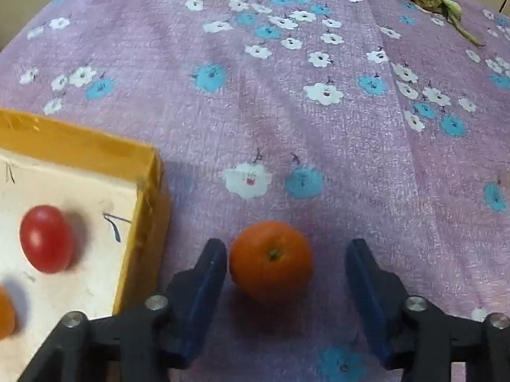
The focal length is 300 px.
If you read the photo like a line of English text, does the red tomato at (47, 238) come after or before the middle?
before
Would tapping the red tomato at (47, 238) from the left move it closer to the middle of the image?
yes
